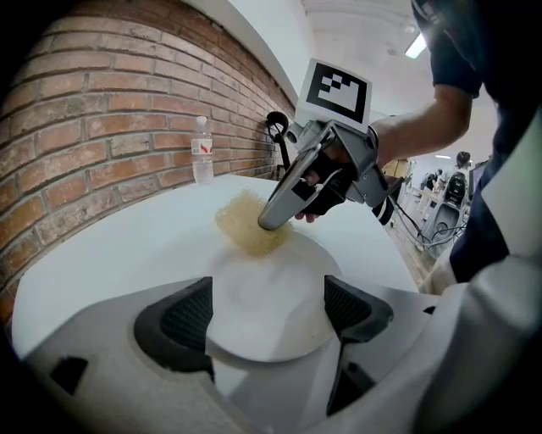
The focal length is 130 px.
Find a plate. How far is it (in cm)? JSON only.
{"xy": [269, 315], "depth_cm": 9.4}
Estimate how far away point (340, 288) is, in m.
0.066
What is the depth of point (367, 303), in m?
0.045
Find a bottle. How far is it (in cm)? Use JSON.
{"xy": [201, 145], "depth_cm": 34.6}
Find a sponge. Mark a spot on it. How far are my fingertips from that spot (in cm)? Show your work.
Where the fingertips would meet: at (279, 275), depth ≈ 11.0 cm
Sponge: at (235, 219), depth ≈ 15.3 cm
Forward = object depth - fingertip depth = 15.3 - 11.0 = 4.3 cm
Right of the fingertips ≈ -5.0 cm
Down from the fingertips ≈ -5.1 cm
Total distance = sqrt(forward^2 + right^2 + down^2) = sqrt(4.3^2 + (-5.0)^2 + (-5.1)^2) = 8.3 cm
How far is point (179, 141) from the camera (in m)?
0.335
